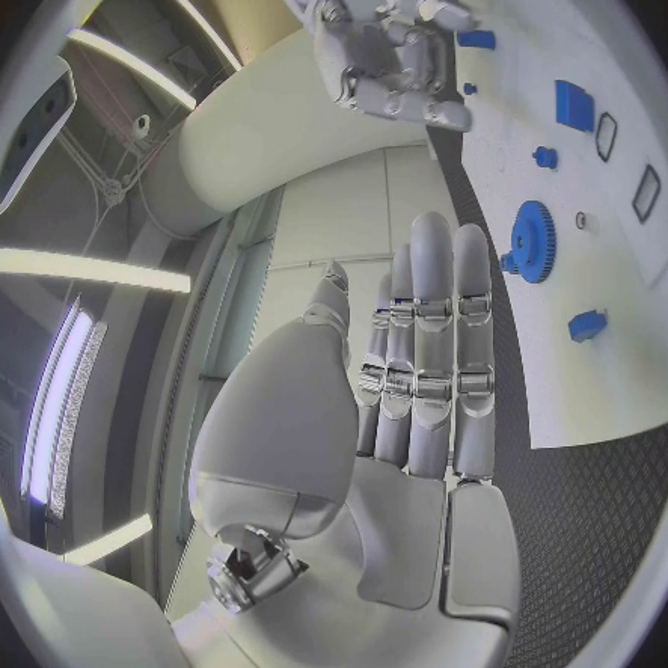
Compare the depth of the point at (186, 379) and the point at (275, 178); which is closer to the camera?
the point at (275, 178)
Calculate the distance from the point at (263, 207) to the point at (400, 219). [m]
around 1.73m
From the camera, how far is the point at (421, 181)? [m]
around 1.13m
